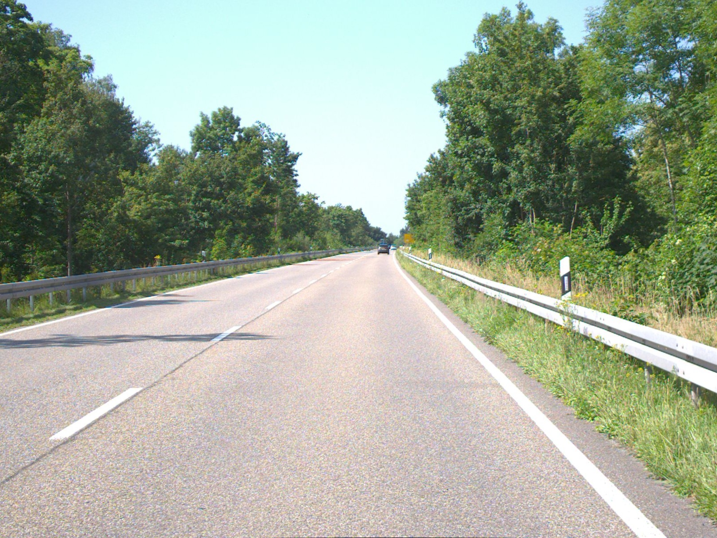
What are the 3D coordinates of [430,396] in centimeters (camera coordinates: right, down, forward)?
(72, 126, 1530)

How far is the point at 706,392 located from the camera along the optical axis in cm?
1155

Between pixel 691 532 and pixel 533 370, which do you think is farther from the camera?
pixel 533 370

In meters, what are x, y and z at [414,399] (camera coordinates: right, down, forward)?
(0.55, 1.27, 15.07)

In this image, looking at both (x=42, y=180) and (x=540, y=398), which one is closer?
(x=540, y=398)

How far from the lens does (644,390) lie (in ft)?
40.4

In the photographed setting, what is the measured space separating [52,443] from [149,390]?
3979mm

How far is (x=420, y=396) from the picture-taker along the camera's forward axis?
15.3 metres

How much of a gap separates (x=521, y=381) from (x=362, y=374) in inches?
80.2

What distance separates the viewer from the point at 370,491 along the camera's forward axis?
9503 millimetres

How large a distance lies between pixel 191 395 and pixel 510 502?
6791mm

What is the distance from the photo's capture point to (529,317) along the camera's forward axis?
22710 millimetres

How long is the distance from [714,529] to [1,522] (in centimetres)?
388

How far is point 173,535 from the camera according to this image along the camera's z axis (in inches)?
315

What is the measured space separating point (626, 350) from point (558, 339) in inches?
246

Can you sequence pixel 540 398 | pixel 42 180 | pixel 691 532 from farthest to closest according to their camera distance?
pixel 42 180, pixel 540 398, pixel 691 532

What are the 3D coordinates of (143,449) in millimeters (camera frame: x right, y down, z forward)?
(-1602, 1329, 11456)

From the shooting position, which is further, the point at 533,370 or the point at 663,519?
the point at 533,370

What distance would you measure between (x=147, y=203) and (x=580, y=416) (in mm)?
60786

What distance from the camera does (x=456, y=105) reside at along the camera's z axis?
76478mm

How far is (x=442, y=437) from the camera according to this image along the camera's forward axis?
40.0 feet

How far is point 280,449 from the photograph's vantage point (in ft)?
37.3

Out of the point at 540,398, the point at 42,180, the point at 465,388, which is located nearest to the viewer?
the point at 540,398
